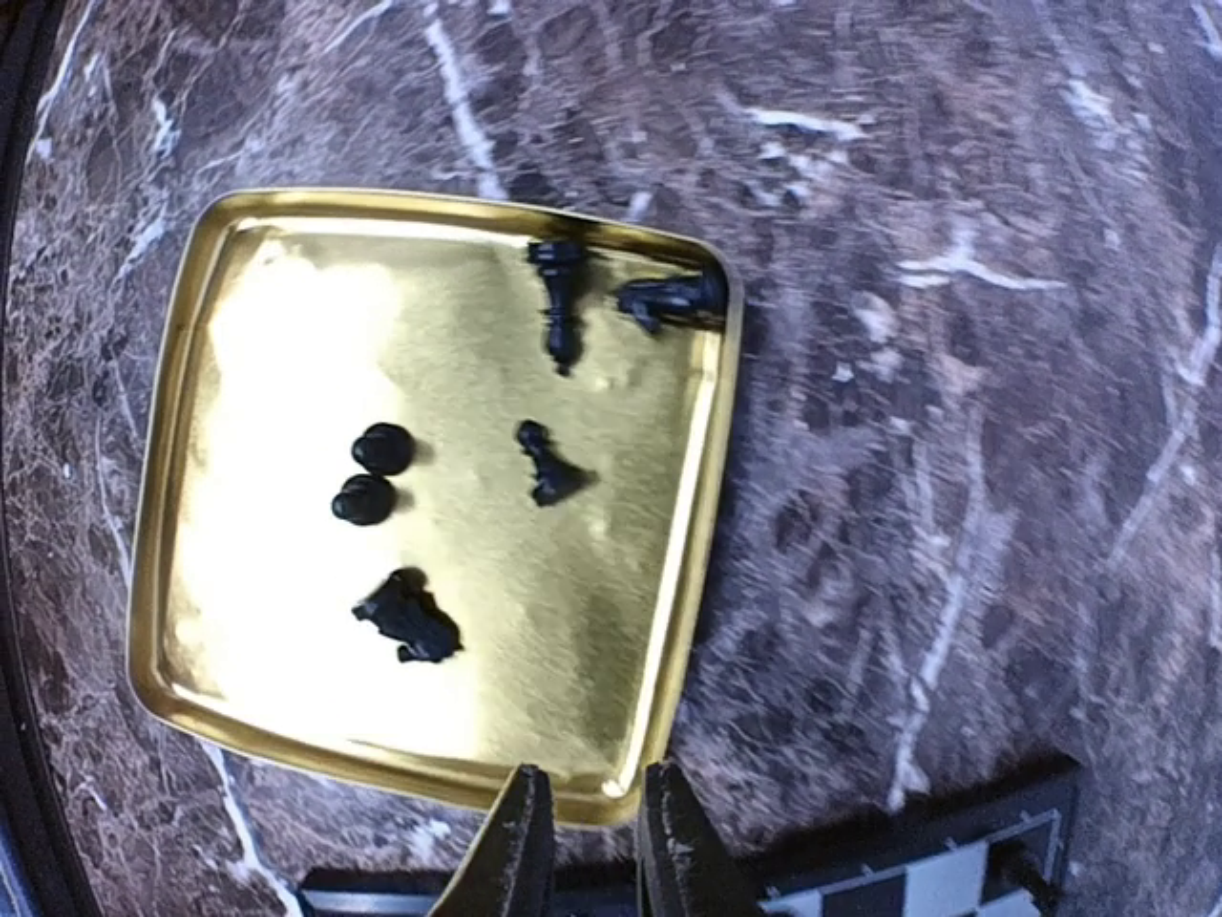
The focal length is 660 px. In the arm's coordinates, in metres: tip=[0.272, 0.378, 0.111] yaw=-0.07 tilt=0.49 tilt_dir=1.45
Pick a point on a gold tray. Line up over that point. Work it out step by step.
Gold tray: pixel (287, 383)
Going straight down, the gripper lands at: (587, 650)
Gap right in the image ≈ -0.094 m
Gap up in the image ≈ 0.081 m
Image right, in the arm's axes = (cos(yaw), sin(yaw)) = (cos(-0.07), sin(-0.07)) = (0.998, -0.070)
Image up, in the arm's axes = (-sin(yaw), cos(yaw)) = (0.070, 0.998)
Move = gap right · image right + gap up · image up = -0.094 · (0.998, -0.070) + 0.081 · (0.070, 0.998) = (-0.088, 0.087) m
New position = tip + move = (0.272, 0.378) + (-0.088, 0.087) = (0.184, 0.465) m
Distance to move = √((-0.088)² + 0.087²) = 0.124 m
Lined up before the move (within 0.02 m)? 0.124 ≥ 0.02, so no
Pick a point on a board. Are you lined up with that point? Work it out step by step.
Board: pixel (955, 879)
Going straight down, the gripper lands at: (587, 650)
Gap right in the image ≈ 0.126 m
Gap up in the image ≈ -0.089 m
Image right, in the arm's axes = (cos(yaw), sin(yaw)) = (cos(-0.07), sin(-0.07)) = (0.998, -0.070)
Image up, in the arm's axes = (-sin(yaw), cos(yaw)) = (0.070, 0.998)
Move = gap right · image right + gap up · image up = 0.126 · (0.998, -0.070) + (-0.089) · (0.070, 0.998) = (0.120, -0.098) m
New position = tip + move = (0.272, 0.378) + (0.120, -0.098) = (0.392, 0.280) m
Distance to move = √(0.120² + (-0.098)²) = 0.155 m
Lined up (within 0.02 m)? 0.155 ≥ 0.02, so no
